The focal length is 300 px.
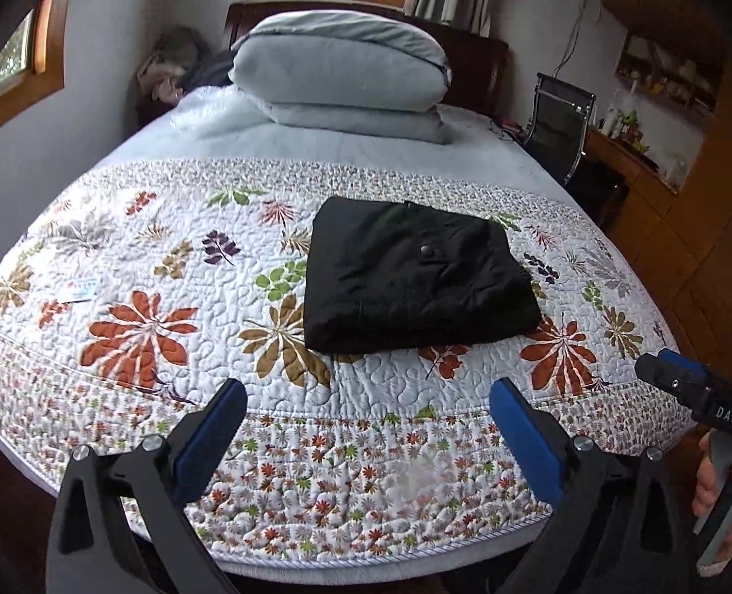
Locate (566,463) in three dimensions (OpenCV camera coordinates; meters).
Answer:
(0.058, 0.049, 0.062)

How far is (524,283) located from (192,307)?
46.2cm

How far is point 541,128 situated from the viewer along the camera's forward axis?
4.140 feet

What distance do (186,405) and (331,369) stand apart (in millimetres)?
172

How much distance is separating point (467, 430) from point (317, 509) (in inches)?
7.29

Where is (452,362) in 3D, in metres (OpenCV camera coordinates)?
(0.110, 0.084, 0.363)

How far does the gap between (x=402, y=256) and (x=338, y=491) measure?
0.285 m

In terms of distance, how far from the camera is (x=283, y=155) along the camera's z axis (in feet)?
2.388

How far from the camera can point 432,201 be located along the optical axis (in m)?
0.663

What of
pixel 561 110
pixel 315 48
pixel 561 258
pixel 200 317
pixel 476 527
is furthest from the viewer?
pixel 561 110

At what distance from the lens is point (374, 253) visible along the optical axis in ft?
1.213

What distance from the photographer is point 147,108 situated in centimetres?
118.8

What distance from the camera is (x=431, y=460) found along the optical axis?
277 mm

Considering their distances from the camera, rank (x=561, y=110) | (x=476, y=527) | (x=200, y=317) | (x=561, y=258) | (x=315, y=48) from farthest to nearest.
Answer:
(x=561, y=110)
(x=315, y=48)
(x=561, y=258)
(x=200, y=317)
(x=476, y=527)

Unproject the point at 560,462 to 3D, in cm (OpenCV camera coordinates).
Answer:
(5.6, 4.8, 6.3)

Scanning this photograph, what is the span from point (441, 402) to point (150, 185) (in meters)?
0.747

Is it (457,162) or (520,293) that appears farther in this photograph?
(457,162)

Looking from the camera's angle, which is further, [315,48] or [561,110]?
[561,110]

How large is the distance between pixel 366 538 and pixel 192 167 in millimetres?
820

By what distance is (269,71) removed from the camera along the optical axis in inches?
26.79

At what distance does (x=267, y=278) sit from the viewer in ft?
1.362

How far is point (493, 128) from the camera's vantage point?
1350 millimetres

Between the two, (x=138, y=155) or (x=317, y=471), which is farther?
(x=138, y=155)
